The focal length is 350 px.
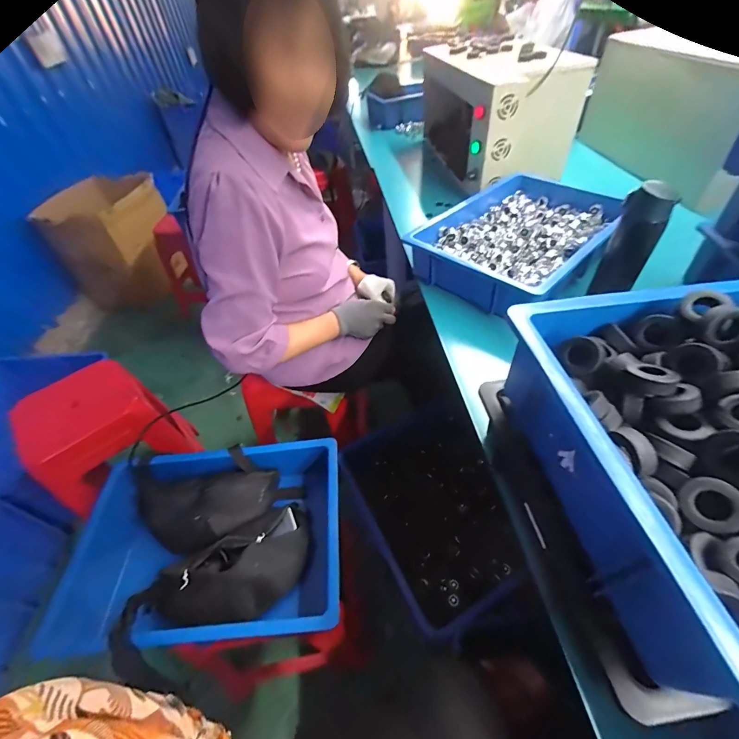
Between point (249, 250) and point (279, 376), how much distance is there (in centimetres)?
27.2

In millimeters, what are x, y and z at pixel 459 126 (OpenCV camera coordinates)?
(328, -889, 1281)

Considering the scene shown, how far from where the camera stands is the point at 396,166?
154.7 cm

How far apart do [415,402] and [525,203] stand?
606mm

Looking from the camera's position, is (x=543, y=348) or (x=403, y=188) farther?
(x=403, y=188)

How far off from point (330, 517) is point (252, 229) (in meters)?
0.491

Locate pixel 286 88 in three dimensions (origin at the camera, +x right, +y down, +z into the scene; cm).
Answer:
(-12.3, -41.5, 51.6)

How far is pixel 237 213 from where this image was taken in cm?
53.3

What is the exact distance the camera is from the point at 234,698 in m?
0.762

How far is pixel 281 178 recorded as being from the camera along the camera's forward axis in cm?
59.6

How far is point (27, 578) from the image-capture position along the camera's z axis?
957 mm

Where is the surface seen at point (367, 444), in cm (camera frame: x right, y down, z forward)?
(-0.8, 22.8, 105.9)

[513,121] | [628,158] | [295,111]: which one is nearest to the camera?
[295,111]

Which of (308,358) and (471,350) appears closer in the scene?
(308,358)

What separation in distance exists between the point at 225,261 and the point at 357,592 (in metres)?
0.783

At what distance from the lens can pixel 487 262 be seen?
27.32 inches

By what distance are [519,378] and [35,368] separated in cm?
144.8

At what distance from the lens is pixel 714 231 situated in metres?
0.615

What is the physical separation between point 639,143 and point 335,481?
125.1cm

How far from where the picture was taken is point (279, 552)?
60.3 cm

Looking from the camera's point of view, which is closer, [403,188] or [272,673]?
[272,673]

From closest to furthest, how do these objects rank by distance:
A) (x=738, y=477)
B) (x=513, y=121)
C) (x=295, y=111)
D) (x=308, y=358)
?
(x=738, y=477) < (x=295, y=111) < (x=308, y=358) < (x=513, y=121)

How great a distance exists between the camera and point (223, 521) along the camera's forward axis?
0.632 meters
